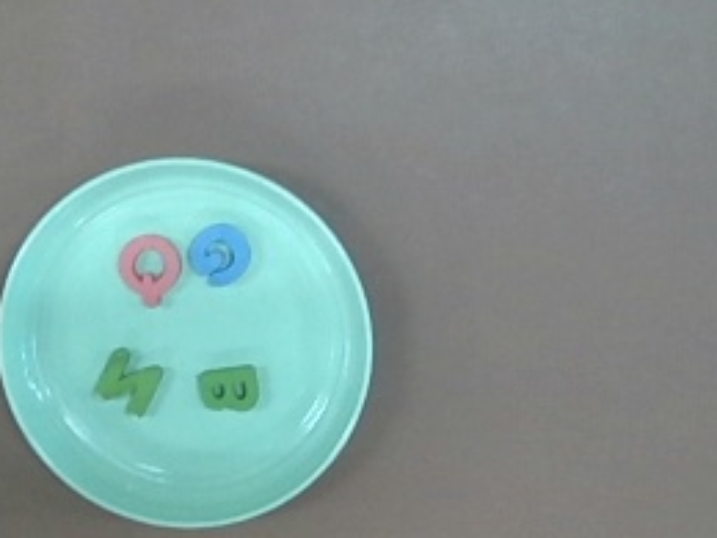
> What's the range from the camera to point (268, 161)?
57.4 cm.
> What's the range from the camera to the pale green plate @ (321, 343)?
58.0 cm.
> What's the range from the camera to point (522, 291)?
58.5 cm.
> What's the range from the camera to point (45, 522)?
59.3 cm.
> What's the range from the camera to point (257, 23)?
56.6 cm.
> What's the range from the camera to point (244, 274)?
57.6 cm.
